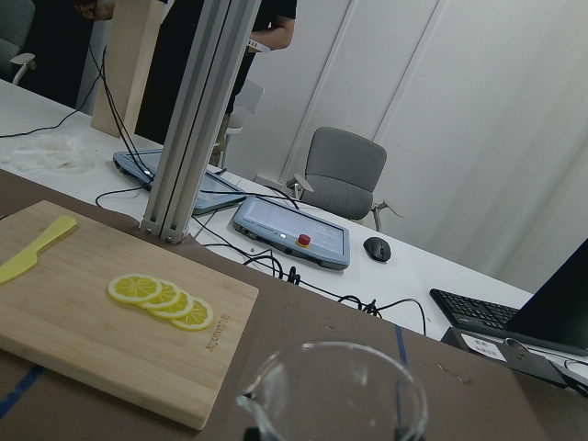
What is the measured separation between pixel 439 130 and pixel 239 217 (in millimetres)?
1794

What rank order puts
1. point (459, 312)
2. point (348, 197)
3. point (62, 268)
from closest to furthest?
point (62, 268), point (459, 312), point (348, 197)

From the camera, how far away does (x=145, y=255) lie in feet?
1.869

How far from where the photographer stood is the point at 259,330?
55.0 cm

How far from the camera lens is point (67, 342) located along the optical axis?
40.2cm

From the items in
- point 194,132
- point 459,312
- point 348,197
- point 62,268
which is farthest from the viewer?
point 348,197

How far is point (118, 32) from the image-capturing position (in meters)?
1.150

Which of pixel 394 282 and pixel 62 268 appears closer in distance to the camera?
pixel 62 268

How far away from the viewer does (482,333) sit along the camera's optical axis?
1002 mm

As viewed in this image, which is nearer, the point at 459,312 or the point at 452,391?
the point at 452,391

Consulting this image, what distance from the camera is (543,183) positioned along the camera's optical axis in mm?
2234

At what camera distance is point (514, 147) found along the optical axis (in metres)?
2.423

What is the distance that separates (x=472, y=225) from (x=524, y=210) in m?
0.337

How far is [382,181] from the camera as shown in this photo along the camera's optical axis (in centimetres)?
258.4

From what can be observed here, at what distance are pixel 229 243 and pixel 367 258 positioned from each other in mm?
405

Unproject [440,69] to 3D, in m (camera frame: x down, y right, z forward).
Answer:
(-0.816, 0.792, 2.314)

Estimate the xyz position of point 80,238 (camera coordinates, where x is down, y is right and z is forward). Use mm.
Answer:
(25, -278, 549)

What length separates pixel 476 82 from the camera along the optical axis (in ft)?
7.638

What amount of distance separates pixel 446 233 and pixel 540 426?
215.6 centimetres

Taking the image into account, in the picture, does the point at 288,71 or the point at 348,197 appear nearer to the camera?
the point at 348,197

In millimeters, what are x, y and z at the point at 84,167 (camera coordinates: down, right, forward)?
(-120, -495, 995)

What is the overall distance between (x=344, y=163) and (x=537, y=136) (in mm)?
1153

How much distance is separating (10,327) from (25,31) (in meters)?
2.372
